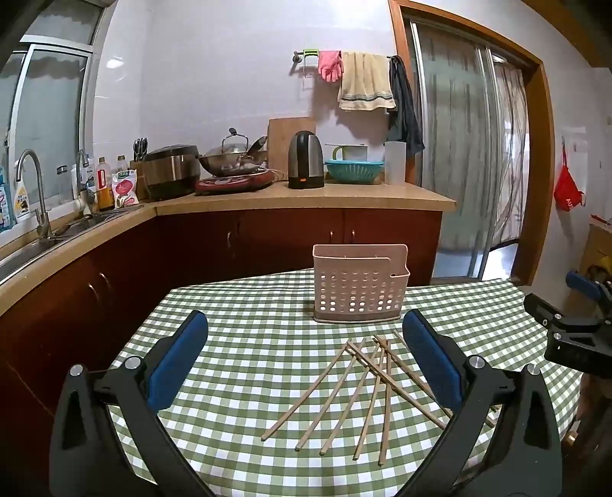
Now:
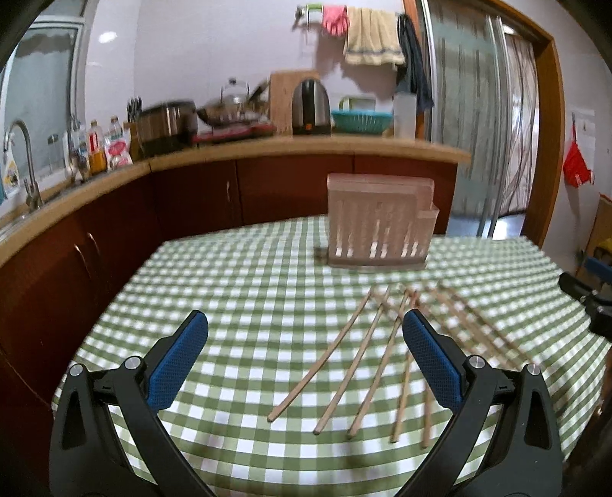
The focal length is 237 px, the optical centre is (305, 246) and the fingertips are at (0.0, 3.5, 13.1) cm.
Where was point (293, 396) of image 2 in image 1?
[281, 422]
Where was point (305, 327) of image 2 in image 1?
[293, 370]
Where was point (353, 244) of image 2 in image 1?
[335, 302]
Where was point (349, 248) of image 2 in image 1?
[332, 305]
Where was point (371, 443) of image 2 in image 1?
[338, 459]
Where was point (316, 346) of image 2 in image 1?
[300, 386]
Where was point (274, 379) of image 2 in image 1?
[267, 410]
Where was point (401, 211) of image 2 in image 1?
[376, 274]
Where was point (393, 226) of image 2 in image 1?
[369, 286]
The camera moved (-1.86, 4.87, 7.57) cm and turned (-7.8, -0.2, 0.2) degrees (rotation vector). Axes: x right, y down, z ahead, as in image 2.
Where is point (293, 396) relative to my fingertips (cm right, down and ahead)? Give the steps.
Same point in image 1: (281, 422)
Lens distortion: too large to triangulate
Depth by eye ~ 20.4 cm
Right of the camera ~ -1.2 cm
Down from the camera ~ 15.1 cm
Offset = (right, down, depth) - fingertips = (-1.2, 15.1, 20.4) - (0.0, 3.5, 13.1) = (-1.2, 11.6, 7.3) cm
Between the fingers? no
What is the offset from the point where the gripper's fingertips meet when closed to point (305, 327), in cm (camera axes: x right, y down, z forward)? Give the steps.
Same point in image 1: (293, 370)
Lens distortion: too large to triangulate
Depth by eye ~ 29.2 cm
Right of the camera ~ 0.0 cm
Down from the camera ~ 10.3 cm
Offset = (right, down, depth) - fingertips = (0.0, 10.3, 29.2) - (0.0, 3.5, 13.1) = (0.0, 6.8, 16.1) cm
Between the fingers? no
